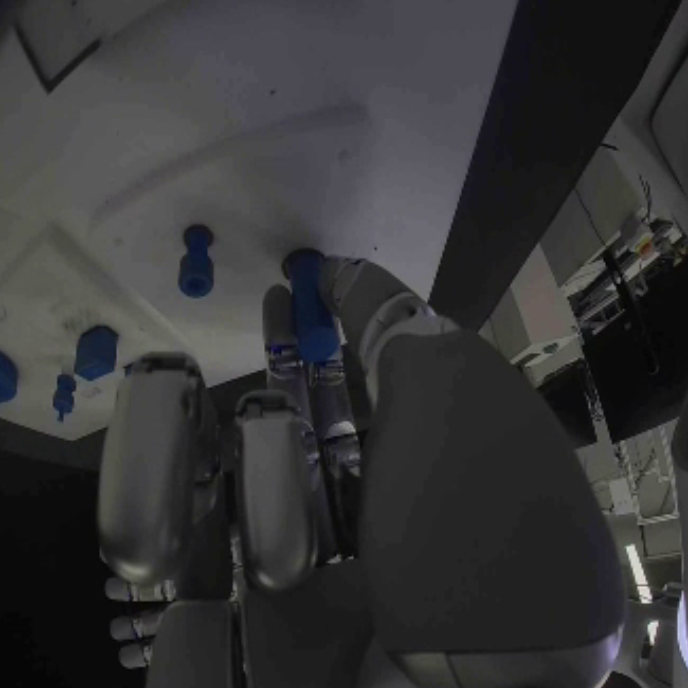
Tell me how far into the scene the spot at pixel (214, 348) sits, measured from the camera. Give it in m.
The spot at pixel (214, 348) sits about 0.183m away.
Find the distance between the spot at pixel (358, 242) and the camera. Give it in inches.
Maybe 5.6in.
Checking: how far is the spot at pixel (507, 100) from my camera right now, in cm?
9.3cm or so.
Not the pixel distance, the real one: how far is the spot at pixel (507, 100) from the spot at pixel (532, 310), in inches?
About 59.5in apart.
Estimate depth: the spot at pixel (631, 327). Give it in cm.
Its depth is about 65.5cm.
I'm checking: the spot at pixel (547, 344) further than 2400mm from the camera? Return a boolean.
false
